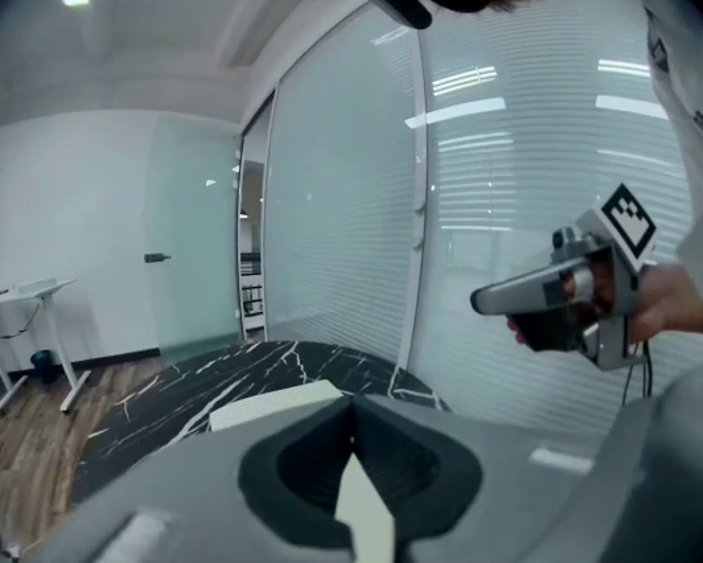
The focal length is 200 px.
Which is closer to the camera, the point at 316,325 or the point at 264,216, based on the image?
the point at 316,325

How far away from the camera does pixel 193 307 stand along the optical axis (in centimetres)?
158.6

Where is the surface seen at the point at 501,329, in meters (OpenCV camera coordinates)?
(0.351, 0.106, 0.397)

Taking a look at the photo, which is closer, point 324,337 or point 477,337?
point 477,337

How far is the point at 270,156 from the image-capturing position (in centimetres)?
114.7

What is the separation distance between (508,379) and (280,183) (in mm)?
1305

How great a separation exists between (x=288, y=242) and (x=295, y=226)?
10.1cm

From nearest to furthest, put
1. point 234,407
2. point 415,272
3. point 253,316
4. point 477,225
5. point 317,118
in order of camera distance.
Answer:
point 234,407, point 477,225, point 415,272, point 317,118, point 253,316

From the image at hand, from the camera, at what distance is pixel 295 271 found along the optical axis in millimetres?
1000

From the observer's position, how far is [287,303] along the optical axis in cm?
109.1

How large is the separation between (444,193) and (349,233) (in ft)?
1.147

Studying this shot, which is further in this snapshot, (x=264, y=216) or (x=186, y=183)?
(x=186, y=183)

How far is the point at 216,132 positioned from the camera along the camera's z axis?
149.9 centimetres

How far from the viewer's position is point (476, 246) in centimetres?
43.5

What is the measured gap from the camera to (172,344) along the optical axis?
4.724 ft

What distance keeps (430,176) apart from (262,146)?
7.097 feet

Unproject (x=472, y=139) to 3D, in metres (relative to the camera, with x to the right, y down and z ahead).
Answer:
(0.302, -0.360, 0.407)

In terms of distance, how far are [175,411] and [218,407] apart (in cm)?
10.3

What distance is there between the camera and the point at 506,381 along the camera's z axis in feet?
1.252

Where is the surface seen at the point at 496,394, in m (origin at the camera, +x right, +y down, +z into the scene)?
(0.371, 0.278, 0.396)

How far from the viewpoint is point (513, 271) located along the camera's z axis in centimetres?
37.9

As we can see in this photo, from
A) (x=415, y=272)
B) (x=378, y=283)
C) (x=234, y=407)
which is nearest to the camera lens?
(x=234, y=407)

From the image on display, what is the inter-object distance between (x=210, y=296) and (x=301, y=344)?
1591 millimetres
